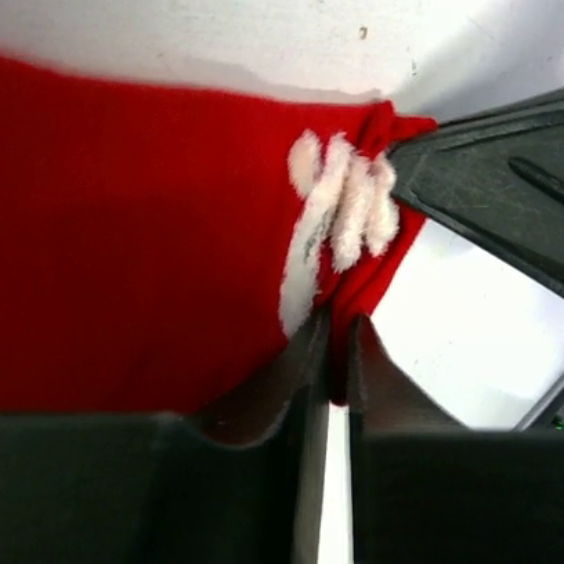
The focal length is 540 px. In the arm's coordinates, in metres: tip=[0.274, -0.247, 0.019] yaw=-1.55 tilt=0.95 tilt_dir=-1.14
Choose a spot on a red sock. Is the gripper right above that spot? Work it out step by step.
Red sock: pixel (133, 241)
Spot straight below the gripper: (313, 309)
Gap right in the picture ≈ -0.047 m
Gap up in the picture ≈ 0.043 m
Picture right, in the arm's axes = (cos(yaw), sin(yaw)) = (cos(-1.55), sin(-1.55)) = (0.021, -1.000)
Picture up, in the arm's axes = (-sin(yaw), cos(yaw)) = (1.000, 0.021)
Move = gap right × picture right + gap up × picture up = -0.047 × (0.021, -1.000) + 0.043 × (1.000, 0.021) = (0.042, 0.048) m
Target = tip + move = (0.274, -0.247) + (0.042, 0.048) = (0.316, -0.199) m
Length of the move = √(0.042² + 0.048²) = 0.064 m
Lined up (within 0.02 m)? 0.064 ≥ 0.02, so no
